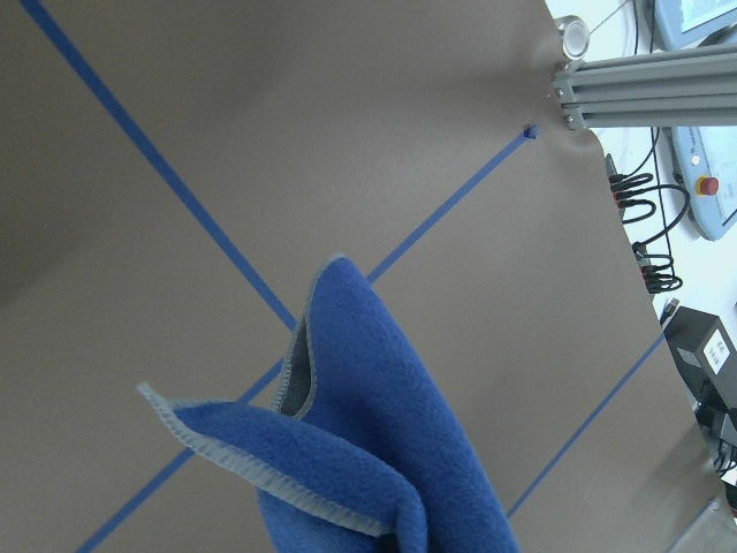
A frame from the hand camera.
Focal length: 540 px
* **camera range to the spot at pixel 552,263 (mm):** 640
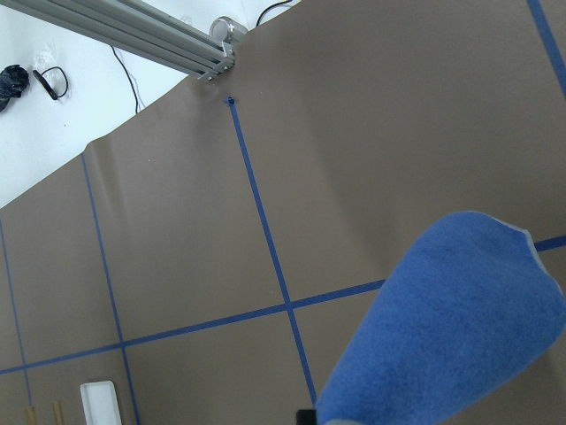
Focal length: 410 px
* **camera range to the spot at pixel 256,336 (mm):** 618
